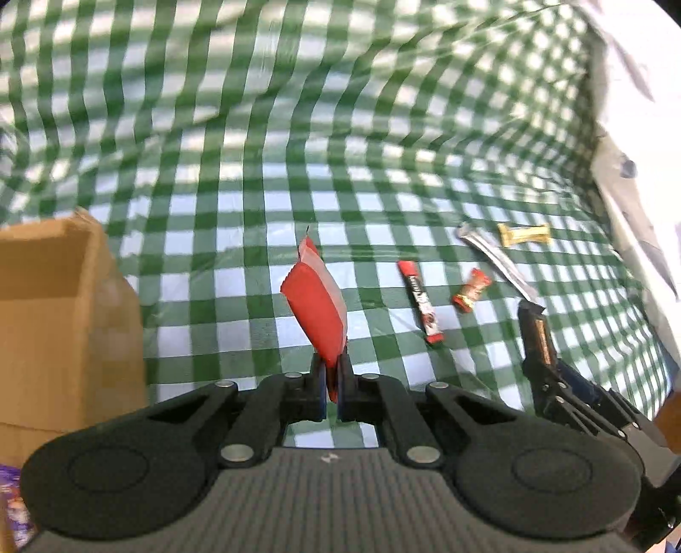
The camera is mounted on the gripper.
In camera coordinates, the spot at pixel column 228, row 211 has a depth of 35.6 cm.
The z-distance from the camera to the spot at pixel column 132, row 210 is 32.7 cm.
The spot at pixel column 425, row 283 and the spot at pixel column 555, row 179 are 52.9 cm apart.
Straight-line distance, the spot at pixel column 228, row 211 to the spot at pixel column 351, row 402: 31.6 cm.
